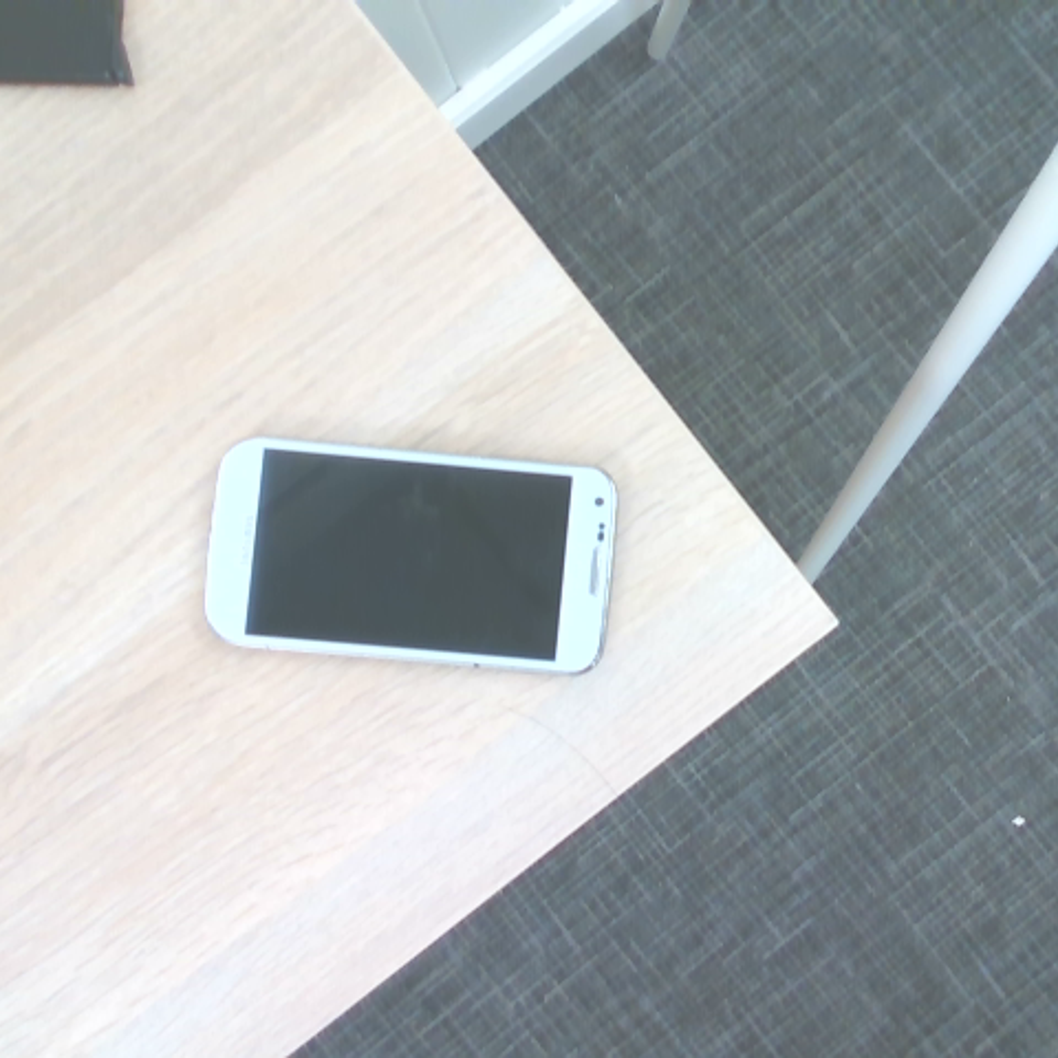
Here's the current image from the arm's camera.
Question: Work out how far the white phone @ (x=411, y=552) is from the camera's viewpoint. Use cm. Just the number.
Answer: 43.6

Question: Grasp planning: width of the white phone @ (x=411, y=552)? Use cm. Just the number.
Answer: 6.7

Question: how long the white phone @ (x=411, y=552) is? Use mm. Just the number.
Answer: 131

